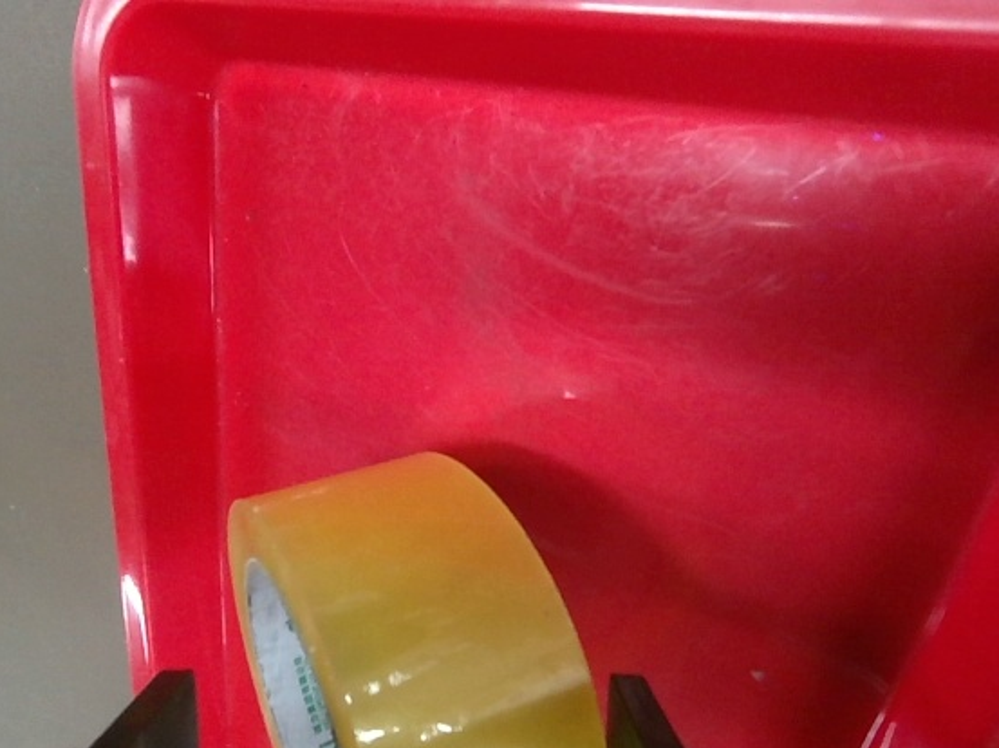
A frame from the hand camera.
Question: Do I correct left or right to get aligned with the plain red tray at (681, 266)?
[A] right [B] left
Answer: [A] right

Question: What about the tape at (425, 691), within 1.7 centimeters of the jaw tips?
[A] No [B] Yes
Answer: [A] No

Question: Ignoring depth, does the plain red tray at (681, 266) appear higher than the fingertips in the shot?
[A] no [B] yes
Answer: [B] yes

